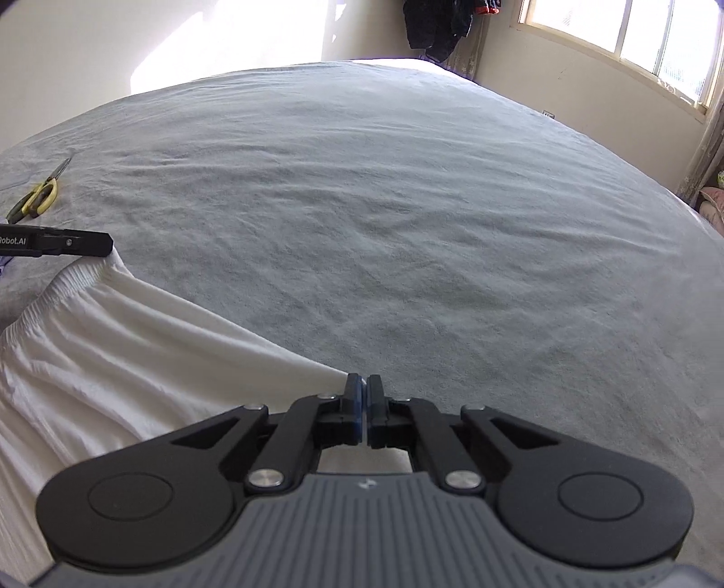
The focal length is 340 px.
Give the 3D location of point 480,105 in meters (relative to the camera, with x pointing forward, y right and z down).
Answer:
(0.823, 0.337, -0.570)

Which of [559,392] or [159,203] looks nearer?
[559,392]

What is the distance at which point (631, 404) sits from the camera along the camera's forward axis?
0.202 metres

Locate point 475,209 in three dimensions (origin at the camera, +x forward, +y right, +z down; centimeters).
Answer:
(35.6, 12.5, -10.3)

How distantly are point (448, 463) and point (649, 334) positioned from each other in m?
0.348

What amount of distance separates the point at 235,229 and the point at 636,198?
32.52 inches

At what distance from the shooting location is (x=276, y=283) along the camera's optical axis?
0.796ft

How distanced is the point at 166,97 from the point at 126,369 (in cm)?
76.1

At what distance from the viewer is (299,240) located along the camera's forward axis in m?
0.279

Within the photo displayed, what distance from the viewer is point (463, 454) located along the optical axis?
0.065 metres

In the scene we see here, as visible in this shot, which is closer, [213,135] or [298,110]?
[213,135]

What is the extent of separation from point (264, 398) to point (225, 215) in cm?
20.4

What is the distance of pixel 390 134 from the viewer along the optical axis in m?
0.492

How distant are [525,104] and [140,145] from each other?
7.637 ft

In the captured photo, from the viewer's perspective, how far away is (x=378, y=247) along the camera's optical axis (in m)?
0.286

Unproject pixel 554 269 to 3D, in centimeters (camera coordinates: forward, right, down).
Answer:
(30.6, 19.4, -3.2)

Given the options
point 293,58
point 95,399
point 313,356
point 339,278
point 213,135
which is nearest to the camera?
point 95,399

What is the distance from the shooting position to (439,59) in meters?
1.717

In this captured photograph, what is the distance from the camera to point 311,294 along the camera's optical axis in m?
0.240

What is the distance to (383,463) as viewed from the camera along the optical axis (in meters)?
0.144

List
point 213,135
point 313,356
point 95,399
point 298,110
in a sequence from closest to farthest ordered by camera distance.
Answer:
point 95,399
point 313,356
point 213,135
point 298,110

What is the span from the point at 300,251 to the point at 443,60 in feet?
7.102

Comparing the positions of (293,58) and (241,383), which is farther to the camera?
(293,58)
